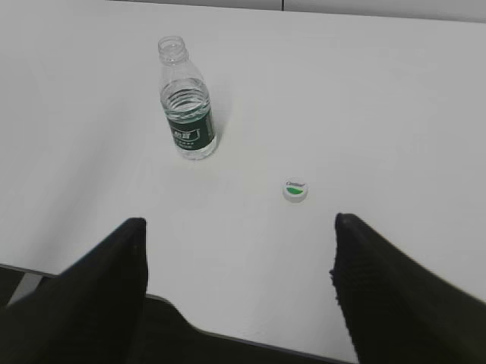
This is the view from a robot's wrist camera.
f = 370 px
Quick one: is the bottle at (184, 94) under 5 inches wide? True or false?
True

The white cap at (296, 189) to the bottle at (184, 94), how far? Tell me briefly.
7.2 inches or so.

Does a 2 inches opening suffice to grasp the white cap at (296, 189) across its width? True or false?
True

